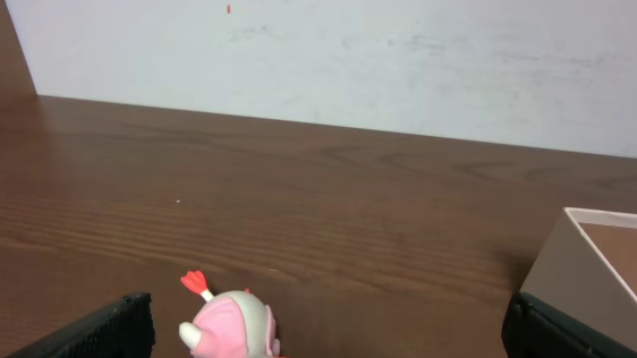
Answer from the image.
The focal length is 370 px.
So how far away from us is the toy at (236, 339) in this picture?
220mm
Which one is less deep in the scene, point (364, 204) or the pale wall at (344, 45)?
point (364, 204)
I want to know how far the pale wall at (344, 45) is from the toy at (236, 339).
447mm
